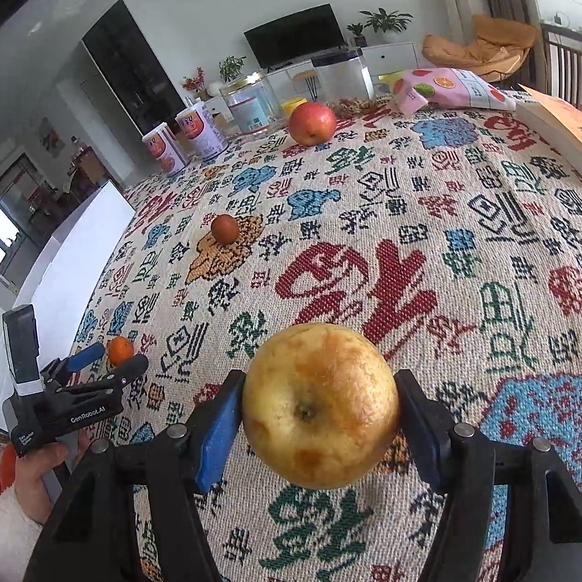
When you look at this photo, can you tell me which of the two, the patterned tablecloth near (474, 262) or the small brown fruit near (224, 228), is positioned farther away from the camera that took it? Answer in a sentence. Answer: Of the two, the patterned tablecloth near (474, 262) and the small brown fruit near (224, 228), the farther is the small brown fruit.
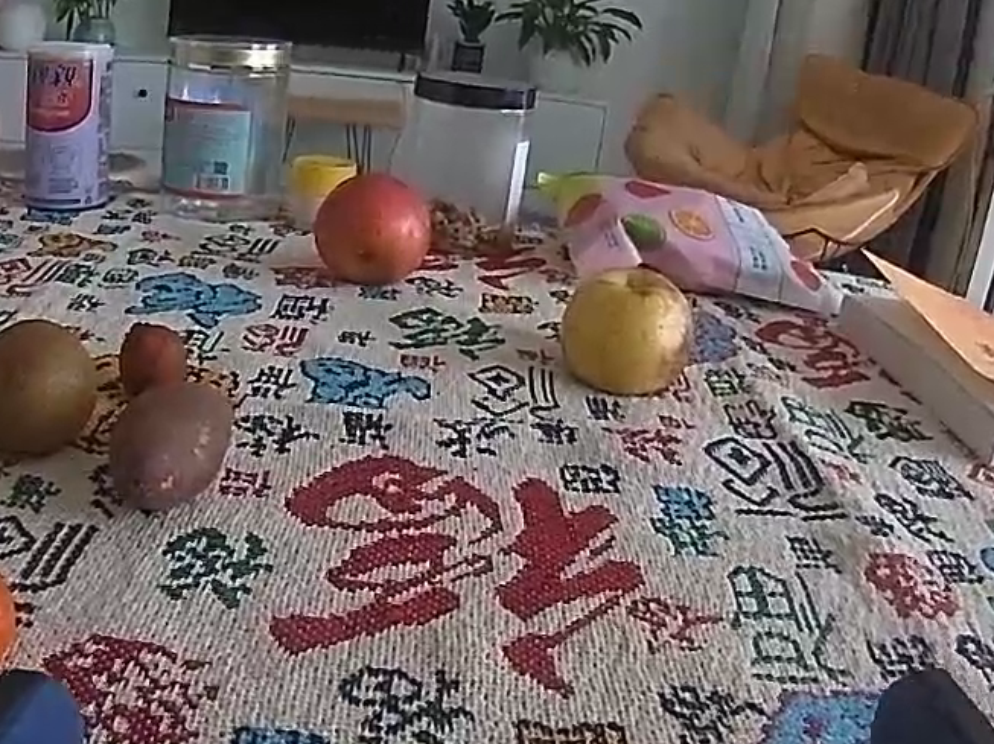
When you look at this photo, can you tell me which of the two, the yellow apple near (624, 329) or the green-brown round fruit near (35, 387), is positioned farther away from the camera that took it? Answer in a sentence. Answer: Of the two, the yellow apple near (624, 329) and the green-brown round fruit near (35, 387), the farther is the yellow apple.
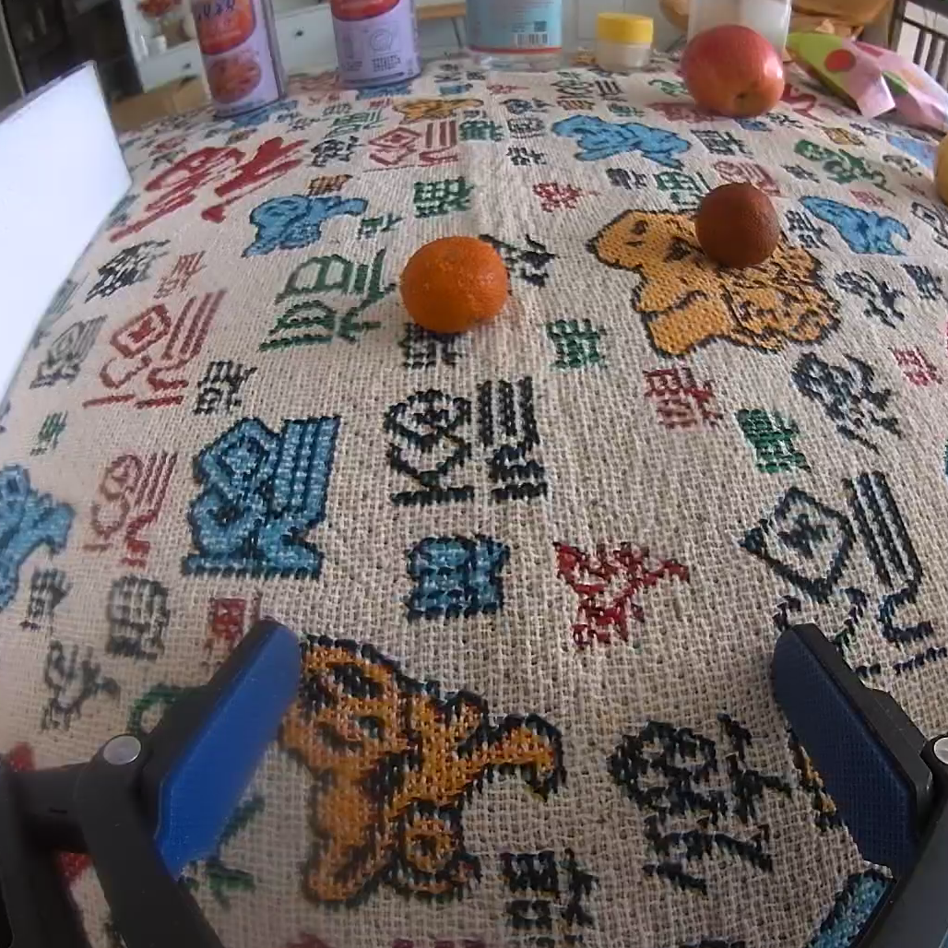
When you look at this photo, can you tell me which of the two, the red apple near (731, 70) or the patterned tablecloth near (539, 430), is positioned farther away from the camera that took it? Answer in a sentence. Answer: Of the two, the red apple near (731, 70) and the patterned tablecloth near (539, 430), the farther is the red apple.
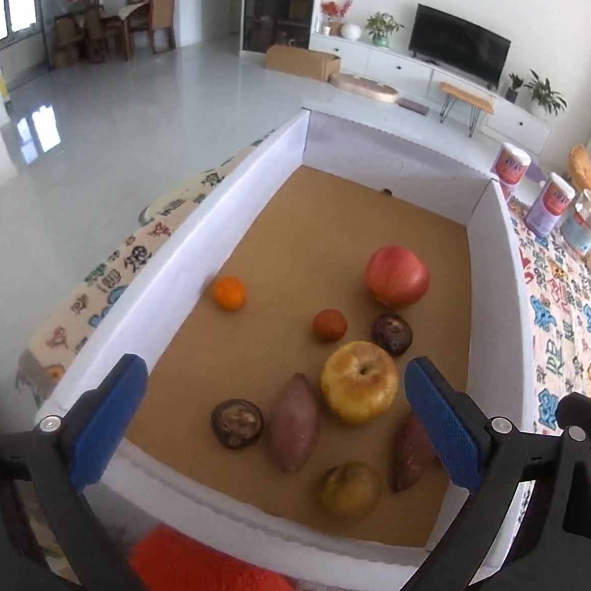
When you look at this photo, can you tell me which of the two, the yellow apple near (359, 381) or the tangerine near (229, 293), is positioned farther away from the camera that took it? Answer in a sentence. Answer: Of the two, the yellow apple near (359, 381) and the tangerine near (229, 293), the farther is the tangerine.
